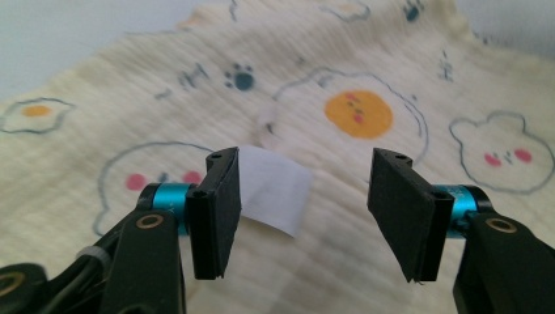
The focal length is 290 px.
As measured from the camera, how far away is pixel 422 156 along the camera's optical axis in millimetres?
150

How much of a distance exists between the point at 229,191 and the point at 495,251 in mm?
63

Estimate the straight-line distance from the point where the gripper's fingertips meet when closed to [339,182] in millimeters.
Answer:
33

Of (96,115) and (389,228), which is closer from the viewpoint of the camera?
(389,228)

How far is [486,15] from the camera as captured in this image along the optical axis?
21.7cm

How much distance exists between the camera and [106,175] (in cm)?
13.0

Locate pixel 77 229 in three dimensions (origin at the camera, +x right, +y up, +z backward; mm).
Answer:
(-84, -30, -118)

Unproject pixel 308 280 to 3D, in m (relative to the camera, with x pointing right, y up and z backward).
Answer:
(0.013, -0.051, -0.117)

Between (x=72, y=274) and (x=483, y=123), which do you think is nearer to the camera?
(x=72, y=274)

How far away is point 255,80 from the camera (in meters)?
0.163

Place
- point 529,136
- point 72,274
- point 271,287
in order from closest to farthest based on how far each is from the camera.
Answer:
point 72,274 < point 271,287 < point 529,136

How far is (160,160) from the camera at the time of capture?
5.34 inches

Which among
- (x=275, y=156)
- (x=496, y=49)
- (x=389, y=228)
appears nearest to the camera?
(x=389, y=228)

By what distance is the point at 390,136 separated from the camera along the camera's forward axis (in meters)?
0.155

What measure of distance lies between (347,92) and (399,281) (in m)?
0.103

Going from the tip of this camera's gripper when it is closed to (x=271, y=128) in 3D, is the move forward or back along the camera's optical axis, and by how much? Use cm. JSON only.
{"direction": "forward", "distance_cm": 3.7}

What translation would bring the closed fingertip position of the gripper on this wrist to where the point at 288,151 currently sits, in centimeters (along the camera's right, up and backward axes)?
(-0.4, 1.0, -3.1)

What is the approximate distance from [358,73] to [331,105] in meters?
0.032

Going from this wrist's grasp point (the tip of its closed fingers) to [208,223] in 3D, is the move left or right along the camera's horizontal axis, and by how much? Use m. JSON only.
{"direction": "left", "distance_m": 0.026}

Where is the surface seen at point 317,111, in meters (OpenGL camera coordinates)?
(0.022, 0.025, -0.158)

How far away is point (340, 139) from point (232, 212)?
8.7 cm

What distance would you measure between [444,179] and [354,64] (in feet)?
0.282

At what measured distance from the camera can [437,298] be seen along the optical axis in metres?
0.118

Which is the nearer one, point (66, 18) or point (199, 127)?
point (199, 127)

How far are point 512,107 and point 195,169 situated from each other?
7.51 inches

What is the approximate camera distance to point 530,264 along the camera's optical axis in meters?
0.055

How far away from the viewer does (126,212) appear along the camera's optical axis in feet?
0.403
